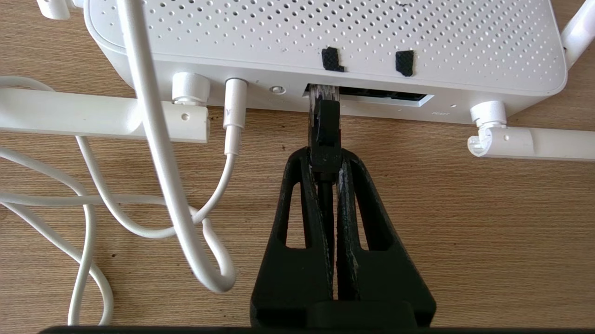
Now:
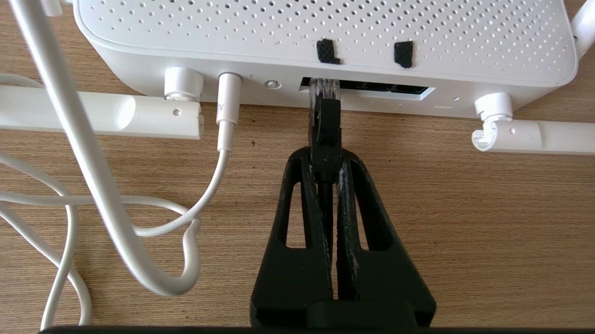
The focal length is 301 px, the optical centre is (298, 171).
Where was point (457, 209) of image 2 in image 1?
[474, 213]
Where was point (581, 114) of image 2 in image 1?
[586, 123]
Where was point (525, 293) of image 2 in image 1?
[539, 292]
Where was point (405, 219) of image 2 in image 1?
[426, 222]
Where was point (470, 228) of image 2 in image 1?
[487, 230]
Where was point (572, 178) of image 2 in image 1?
[579, 183]
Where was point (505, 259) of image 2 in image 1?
[520, 259]
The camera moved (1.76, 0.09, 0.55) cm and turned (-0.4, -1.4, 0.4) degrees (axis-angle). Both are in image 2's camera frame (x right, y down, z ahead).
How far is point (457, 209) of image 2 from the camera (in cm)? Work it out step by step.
Same point in image 1: (474, 213)
Lens distortion: small
With the camera's turn undone = (474, 213) rotated by (0.4, 1.4, -0.4) degrees = (484, 210)
Parallax in x = 484 - 457 = 27 px
Pixels from centre = 484 - 298 = 186 px
Depth = (focal length × move right - pixels from centre × move ahead) / parallax = (301 × 1.76 - 186 × 0.55) / 27 = (529.76 - 102.3) / 27 = 427.46 / 27 = 15.8 cm
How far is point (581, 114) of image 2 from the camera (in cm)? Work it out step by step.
Same point in image 1: (586, 123)
Lens distortion: too large to triangulate
Estimated depth ≈ 18.0 cm
